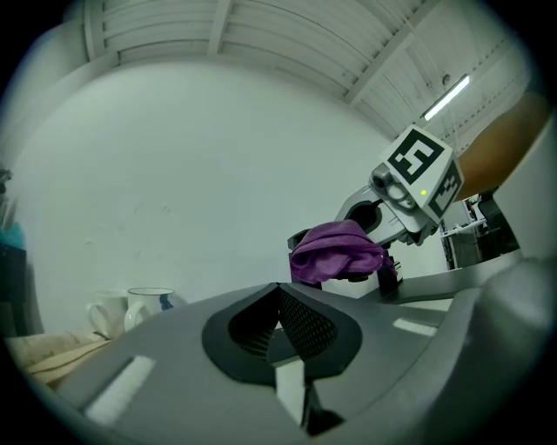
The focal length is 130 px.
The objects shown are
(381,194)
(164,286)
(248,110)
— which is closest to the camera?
(381,194)

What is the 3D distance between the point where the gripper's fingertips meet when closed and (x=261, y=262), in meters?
0.164

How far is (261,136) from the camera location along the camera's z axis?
39.2 cm

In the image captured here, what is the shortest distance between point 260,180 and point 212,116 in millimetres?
314

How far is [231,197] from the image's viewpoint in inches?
11.33

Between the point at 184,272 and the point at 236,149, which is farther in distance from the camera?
the point at 236,149

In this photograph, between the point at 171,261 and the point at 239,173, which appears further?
the point at 239,173

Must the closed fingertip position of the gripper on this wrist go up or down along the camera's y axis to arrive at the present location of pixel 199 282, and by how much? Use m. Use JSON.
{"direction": "down", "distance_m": 0.061}

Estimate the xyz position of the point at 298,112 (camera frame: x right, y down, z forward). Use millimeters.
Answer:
(100, -554, 557)

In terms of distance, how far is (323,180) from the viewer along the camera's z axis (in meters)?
0.421

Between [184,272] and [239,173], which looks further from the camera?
[239,173]

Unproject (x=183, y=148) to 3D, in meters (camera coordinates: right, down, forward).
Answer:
(-0.260, -0.197, 0.282)

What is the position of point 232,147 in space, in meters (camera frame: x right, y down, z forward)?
(-0.134, -0.212, 0.338)

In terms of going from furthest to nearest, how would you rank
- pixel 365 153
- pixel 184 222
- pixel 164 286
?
pixel 365 153
pixel 184 222
pixel 164 286

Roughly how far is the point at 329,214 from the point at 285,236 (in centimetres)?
16.6

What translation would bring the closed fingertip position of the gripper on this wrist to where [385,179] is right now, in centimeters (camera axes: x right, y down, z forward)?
(11.8, -10.2, 1.7)

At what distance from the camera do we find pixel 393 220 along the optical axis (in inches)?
4.98

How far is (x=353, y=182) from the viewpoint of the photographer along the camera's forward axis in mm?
493

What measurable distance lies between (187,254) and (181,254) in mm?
12

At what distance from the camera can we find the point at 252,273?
251 millimetres

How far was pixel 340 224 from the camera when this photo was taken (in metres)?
0.153

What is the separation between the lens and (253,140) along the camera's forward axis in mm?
375

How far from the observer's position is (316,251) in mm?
146

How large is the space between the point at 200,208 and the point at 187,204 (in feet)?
0.100

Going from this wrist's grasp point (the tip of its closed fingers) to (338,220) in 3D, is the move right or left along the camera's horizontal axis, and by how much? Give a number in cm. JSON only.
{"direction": "right", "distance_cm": 8.3}

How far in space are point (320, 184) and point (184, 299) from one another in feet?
1.508

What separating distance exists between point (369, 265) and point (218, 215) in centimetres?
27.3
